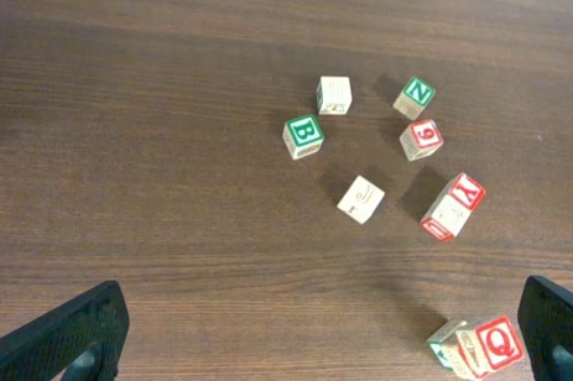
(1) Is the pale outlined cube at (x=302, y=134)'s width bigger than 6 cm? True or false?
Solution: False.
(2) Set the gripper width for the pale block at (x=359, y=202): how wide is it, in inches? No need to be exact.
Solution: 1 in.
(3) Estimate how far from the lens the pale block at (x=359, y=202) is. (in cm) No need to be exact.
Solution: 38 cm.
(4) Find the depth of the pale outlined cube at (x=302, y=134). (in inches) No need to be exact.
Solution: 16 in.
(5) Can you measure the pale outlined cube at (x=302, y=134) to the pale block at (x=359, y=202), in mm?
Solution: 87 mm.
